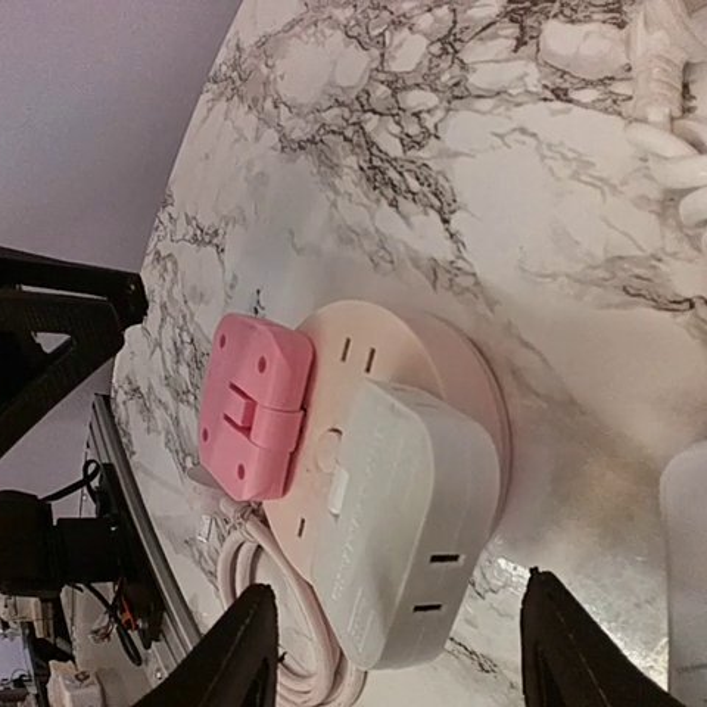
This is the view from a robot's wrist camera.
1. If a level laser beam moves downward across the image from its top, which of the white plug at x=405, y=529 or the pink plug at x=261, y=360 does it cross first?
the pink plug
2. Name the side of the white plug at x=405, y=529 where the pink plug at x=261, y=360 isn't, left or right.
right
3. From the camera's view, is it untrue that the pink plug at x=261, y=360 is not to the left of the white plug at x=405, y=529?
yes
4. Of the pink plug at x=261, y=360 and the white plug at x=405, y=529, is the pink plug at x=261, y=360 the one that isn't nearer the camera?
yes
